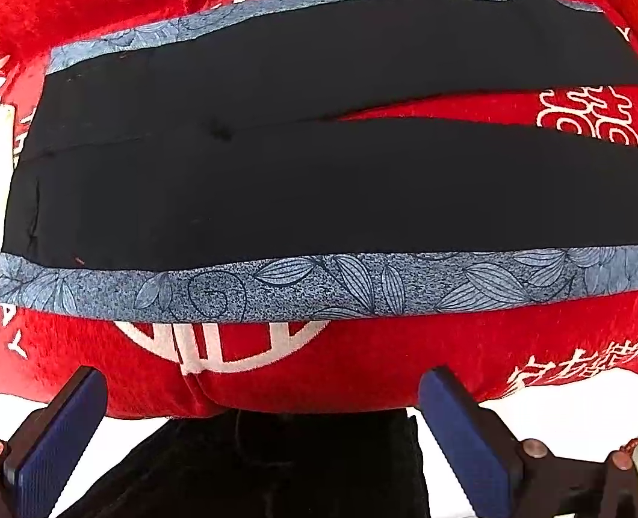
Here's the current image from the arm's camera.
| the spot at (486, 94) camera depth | 296 millimetres |
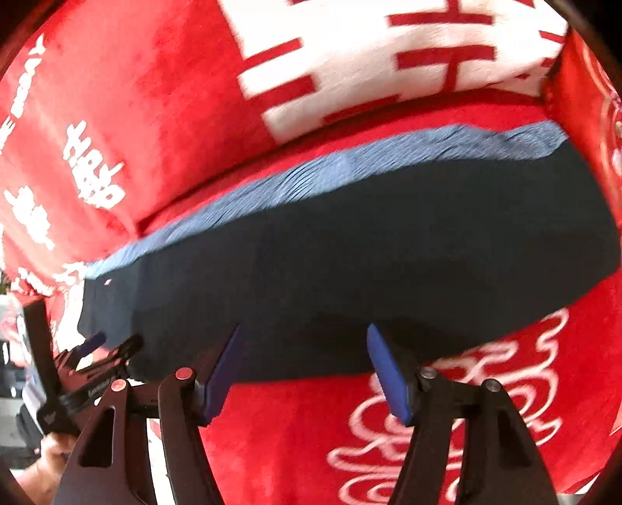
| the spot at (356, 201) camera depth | 178 millimetres |
